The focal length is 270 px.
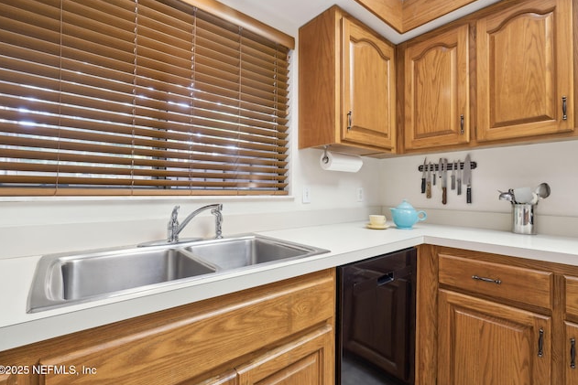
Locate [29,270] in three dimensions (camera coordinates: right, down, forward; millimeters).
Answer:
(-771, 232, 809)

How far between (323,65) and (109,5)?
1.02 m

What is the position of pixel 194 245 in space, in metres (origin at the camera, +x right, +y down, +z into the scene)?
(-0.40, 0.22, 1.15)

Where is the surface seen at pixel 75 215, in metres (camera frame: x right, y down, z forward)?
(-0.81, 0.09, 1.03)

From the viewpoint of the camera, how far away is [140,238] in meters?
1.15

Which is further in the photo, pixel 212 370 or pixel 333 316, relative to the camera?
pixel 333 316

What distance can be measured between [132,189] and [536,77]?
6.48 feet

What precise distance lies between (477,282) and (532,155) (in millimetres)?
901

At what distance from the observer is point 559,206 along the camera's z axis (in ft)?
4.90

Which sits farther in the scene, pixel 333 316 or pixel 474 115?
pixel 474 115

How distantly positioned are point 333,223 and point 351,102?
803mm

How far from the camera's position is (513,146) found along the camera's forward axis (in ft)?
5.38

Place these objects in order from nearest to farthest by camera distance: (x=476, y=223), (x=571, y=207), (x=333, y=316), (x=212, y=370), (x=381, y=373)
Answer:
(x=212, y=370), (x=333, y=316), (x=381, y=373), (x=571, y=207), (x=476, y=223)

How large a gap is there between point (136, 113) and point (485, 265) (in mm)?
1672

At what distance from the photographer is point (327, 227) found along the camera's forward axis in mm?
1732

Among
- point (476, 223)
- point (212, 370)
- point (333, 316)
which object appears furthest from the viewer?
point (476, 223)

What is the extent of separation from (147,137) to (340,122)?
0.97 metres

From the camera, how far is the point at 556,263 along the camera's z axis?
106 cm

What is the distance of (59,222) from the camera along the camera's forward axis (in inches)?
39.4

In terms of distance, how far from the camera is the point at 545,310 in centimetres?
108

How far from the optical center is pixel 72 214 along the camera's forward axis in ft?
3.37

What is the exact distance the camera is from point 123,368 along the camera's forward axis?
0.59 meters
